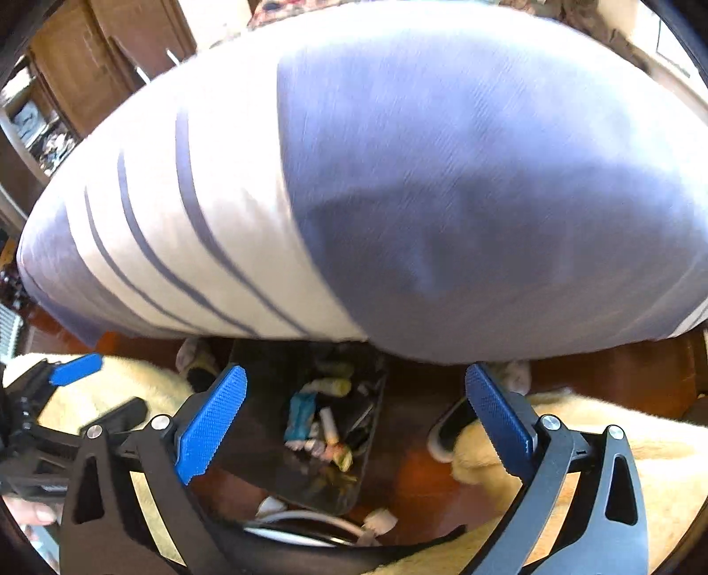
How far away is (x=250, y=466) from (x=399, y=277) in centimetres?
34.4

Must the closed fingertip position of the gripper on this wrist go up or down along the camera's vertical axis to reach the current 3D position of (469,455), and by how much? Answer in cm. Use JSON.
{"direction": "down", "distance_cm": 15.5}

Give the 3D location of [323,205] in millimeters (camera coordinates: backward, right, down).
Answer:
(-91, -10, -30)

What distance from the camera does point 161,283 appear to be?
5.64 inches

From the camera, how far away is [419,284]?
0.363 feet

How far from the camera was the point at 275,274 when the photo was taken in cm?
12.1

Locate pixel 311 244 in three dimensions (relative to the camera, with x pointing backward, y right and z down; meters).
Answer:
(-0.103, -0.016, -0.018)

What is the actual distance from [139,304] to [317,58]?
0.697 feet

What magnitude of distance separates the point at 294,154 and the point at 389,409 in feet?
1.50

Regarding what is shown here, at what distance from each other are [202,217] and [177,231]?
0.02 meters

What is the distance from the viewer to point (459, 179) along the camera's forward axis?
7.8 cm

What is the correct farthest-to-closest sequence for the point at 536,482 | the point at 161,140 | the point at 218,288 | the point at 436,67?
the point at 218,288
the point at 161,140
the point at 436,67
the point at 536,482

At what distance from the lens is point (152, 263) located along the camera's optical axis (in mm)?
128

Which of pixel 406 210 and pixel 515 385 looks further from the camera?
pixel 515 385

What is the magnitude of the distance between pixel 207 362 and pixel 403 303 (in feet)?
1.70

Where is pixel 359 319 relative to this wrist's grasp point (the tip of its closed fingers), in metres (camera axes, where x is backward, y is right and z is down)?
(-0.027, 0.003, -0.020)

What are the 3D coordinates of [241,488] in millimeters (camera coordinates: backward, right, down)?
(-420, -230, 407)

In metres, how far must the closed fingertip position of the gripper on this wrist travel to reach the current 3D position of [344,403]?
0.36

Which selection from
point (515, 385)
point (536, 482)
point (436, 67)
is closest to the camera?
point (536, 482)

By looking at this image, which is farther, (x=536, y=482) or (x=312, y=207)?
(x=312, y=207)

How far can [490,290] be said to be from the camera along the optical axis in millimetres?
107

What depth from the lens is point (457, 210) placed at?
84mm

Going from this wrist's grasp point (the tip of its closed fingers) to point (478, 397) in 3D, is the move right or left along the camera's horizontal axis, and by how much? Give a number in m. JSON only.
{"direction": "right", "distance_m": 0.051}

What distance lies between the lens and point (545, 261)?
3.50 inches

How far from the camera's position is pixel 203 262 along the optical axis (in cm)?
12.2

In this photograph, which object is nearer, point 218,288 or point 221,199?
point 221,199

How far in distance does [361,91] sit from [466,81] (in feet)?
0.12
